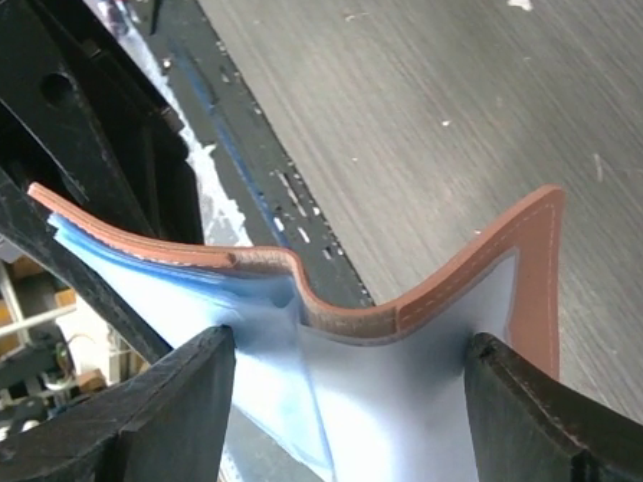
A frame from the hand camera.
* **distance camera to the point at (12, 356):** 108.8 cm
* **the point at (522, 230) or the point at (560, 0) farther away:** The point at (560, 0)
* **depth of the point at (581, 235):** 22.3 cm
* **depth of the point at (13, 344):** 383.9 cm
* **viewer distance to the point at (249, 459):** 68.3 cm
